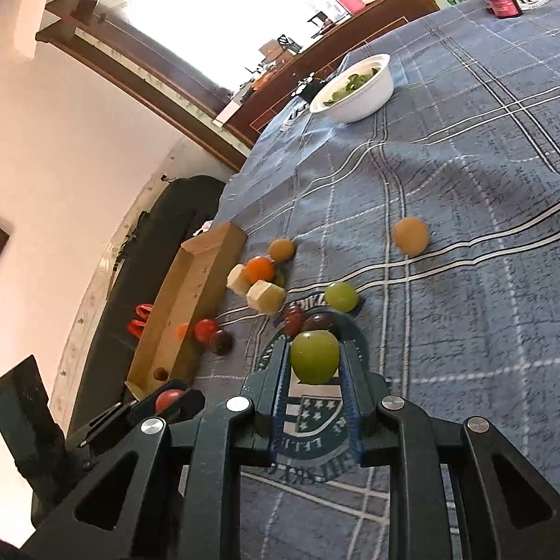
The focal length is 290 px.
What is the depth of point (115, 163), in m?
1.335
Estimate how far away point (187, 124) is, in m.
1.490
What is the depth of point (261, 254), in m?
0.372
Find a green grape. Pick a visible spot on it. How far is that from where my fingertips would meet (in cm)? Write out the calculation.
Where the fingertips would meet: at (314, 354), depth ≈ 12.9 cm
Green grape: at (313, 353), depth ≈ 11.5 cm
Ahead = object depth − fingertip depth = 11.5 − 12.9 = -1.4 cm
Right of the fingertips ≈ -0.1 cm
Down from the fingertips ≈ -0.5 cm
Straight-line distance = √(ahead² + right² + down²) = √((-1.4)² + (-0.1)² + (-0.5)²) = 1.5 cm
